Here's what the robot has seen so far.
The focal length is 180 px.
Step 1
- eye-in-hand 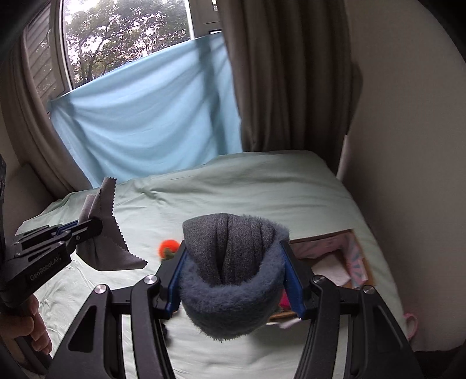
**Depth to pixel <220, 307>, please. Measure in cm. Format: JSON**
{"value_cm": 7.6}

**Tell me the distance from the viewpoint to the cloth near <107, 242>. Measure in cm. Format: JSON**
{"value_cm": 14.9}

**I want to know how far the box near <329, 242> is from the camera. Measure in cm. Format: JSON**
{"value_cm": 40.0}

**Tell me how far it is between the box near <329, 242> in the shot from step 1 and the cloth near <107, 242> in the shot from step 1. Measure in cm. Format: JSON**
{"value_cm": 45.5}

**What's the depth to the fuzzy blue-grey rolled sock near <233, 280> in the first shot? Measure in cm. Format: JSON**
{"value_cm": 9.4}

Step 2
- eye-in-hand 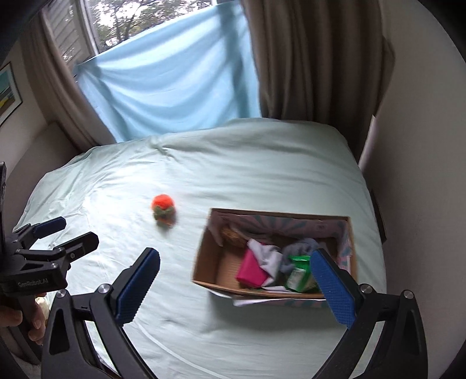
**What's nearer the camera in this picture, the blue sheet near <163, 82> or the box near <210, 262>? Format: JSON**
{"value": "box"}

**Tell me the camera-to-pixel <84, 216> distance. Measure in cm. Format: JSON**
{"value_cm": 62.3}

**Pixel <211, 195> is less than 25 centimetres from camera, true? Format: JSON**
{"value": false}

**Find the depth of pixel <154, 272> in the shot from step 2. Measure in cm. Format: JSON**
{"value_cm": 10.1}

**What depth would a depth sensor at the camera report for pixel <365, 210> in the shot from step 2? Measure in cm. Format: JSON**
{"value_cm": 41.4}

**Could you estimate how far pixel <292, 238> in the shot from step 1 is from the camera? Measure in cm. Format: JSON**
{"value_cm": 50.5}

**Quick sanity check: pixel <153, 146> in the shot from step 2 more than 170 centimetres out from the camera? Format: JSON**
{"value": false}

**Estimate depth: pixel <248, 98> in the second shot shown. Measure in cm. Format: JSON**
{"value_cm": 87.1}

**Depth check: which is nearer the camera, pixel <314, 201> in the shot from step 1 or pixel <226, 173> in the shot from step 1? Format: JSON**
{"value": "pixel <314, 201> in the shot from step 1"}

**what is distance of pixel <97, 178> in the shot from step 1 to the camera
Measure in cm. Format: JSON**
{"value_cm": 105.4}

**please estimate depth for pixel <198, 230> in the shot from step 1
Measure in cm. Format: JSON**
{"value_cm": 11.2}

